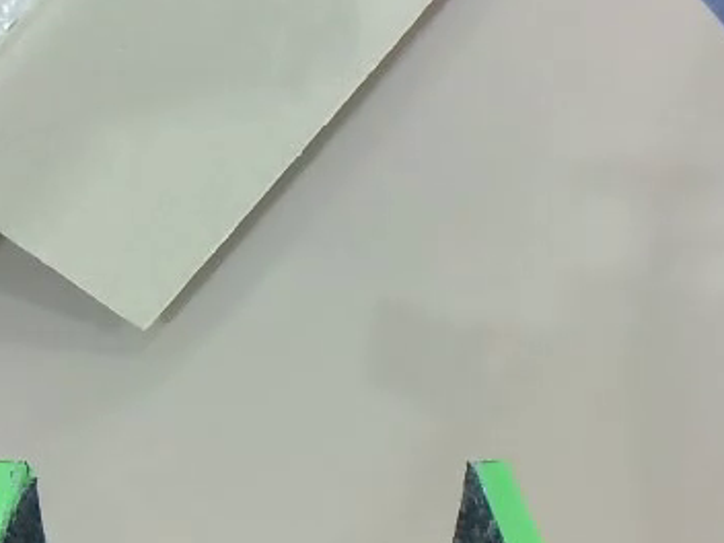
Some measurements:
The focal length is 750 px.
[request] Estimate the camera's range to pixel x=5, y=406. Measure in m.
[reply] ~0.322 m
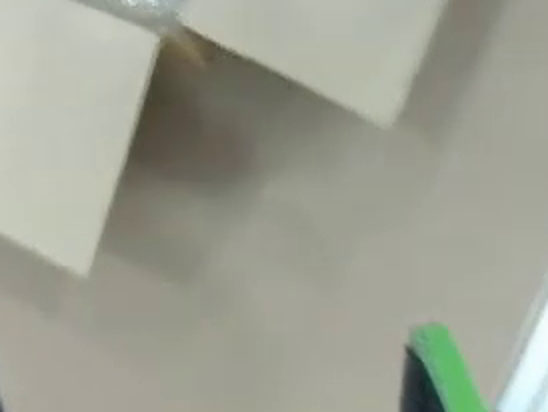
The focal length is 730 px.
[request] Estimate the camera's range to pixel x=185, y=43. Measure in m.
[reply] ~0.341 m
